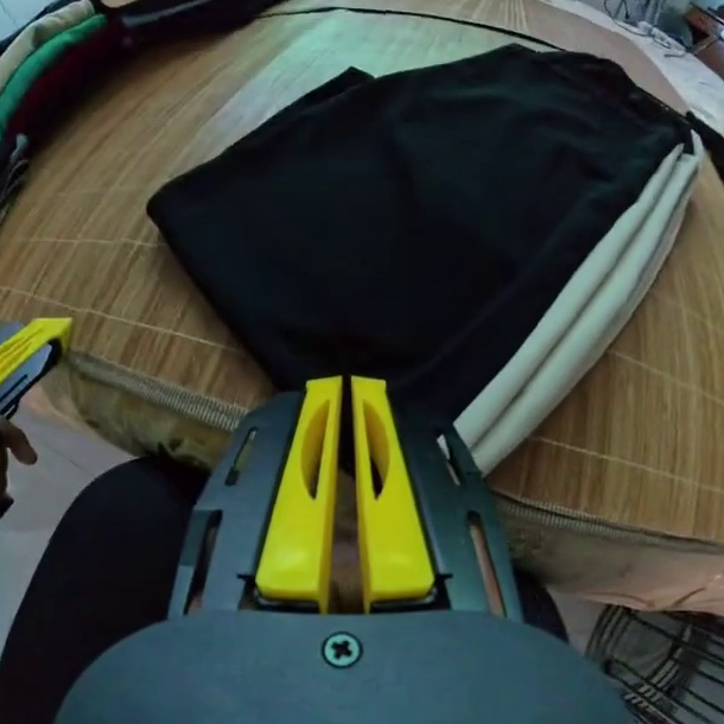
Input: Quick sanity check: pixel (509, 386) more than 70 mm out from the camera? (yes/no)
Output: yes
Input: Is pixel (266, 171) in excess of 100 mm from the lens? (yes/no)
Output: yes
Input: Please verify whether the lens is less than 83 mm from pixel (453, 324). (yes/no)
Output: no
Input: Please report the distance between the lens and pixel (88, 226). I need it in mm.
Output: 259
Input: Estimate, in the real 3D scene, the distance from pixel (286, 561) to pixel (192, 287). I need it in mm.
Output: 212
